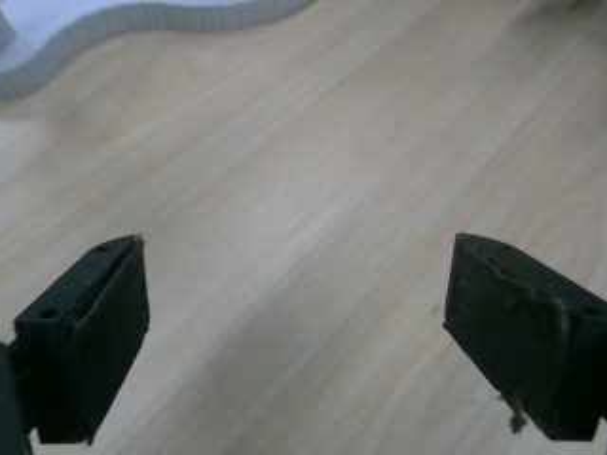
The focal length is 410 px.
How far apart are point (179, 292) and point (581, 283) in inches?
6.29

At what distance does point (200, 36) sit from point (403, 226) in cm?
14.9

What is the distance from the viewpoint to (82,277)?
0.07 m

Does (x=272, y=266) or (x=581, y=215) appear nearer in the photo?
(x=272, y=266)

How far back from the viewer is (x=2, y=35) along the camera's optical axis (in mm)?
184

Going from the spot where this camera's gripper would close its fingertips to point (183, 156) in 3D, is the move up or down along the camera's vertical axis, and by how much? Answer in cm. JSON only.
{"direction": "up", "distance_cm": 4.0}

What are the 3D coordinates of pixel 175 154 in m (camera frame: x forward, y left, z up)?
(0.184, 0.059, 0.033)

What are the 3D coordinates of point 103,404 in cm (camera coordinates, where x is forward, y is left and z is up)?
(7.2, 3.7, -3.2)

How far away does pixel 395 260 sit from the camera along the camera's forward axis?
0.17m

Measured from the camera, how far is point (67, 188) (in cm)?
17.1

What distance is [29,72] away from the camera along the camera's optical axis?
0.19 metres

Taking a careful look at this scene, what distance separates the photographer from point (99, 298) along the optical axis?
72 millimetres

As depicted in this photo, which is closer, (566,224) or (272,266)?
(272,266)

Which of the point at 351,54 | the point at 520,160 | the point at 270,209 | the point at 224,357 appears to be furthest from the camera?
the point at 351,54

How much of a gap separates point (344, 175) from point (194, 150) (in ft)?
0.23

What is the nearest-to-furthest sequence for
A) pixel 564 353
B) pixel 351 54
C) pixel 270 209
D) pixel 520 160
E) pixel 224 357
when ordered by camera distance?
pixel 564 353, pixel 224 357, pixel 270 209, pixel 520 160, pixel 351 54

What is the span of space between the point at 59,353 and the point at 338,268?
11.8 centimetres

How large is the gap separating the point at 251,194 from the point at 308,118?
2.01 inches

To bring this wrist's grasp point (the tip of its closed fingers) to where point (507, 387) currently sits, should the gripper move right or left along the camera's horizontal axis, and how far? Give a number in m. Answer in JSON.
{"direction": "right", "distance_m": 0.039}

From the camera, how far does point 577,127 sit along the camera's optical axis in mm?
213

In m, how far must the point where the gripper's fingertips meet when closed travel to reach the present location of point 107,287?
0.05

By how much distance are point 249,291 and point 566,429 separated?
109 millimetres

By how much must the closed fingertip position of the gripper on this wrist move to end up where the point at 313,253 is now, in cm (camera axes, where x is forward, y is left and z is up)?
(5.5, -0.5, -0.3)

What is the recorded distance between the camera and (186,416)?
136 millimetres

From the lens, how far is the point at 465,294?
94 millimetres

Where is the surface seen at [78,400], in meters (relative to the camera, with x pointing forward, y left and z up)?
(0.064, 0.037, -0.028)

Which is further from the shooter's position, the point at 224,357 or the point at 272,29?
the point at 272,29
